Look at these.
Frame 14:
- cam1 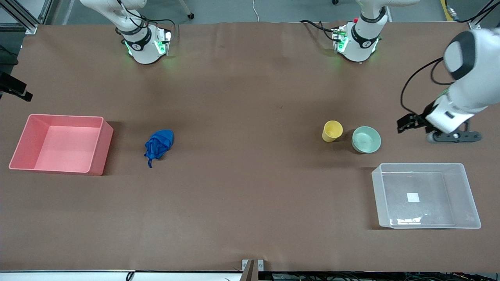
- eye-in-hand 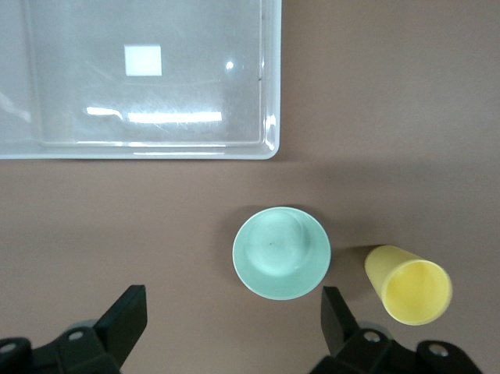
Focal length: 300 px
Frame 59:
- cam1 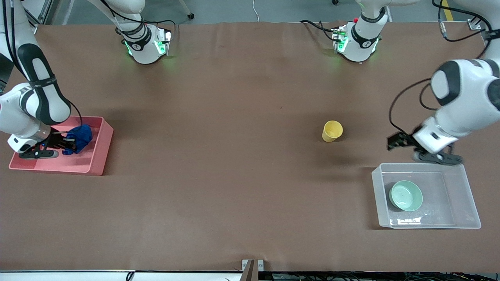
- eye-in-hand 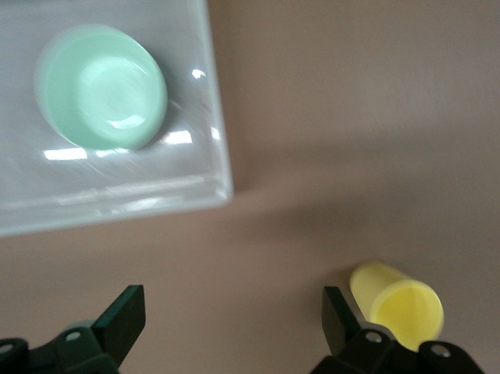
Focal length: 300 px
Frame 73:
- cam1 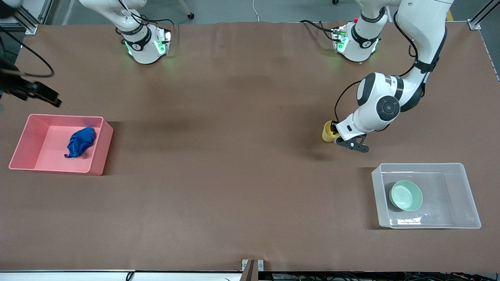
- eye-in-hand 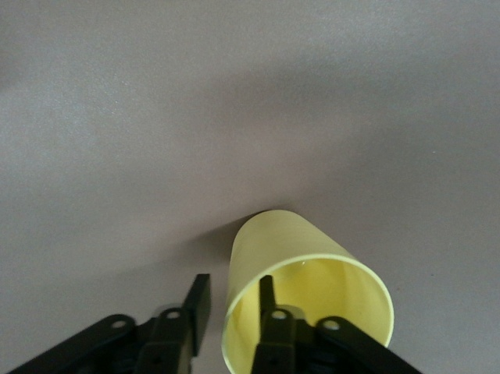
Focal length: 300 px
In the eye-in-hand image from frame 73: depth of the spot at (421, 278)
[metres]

Roughly 0.23 m.

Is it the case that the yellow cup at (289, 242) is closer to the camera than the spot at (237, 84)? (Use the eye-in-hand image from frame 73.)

Yes.

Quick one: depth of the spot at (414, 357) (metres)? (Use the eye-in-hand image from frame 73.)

Roughly 0.25 m.

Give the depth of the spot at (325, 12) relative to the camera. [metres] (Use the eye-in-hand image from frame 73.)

Roughly 0.17 m.

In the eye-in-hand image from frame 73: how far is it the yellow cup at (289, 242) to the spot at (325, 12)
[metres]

Roughly 0.13 m.

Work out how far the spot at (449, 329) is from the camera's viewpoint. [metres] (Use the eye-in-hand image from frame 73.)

Roughly 0.25 m.

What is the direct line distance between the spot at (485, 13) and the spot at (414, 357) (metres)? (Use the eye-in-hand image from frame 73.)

Roughly 0.26 m.

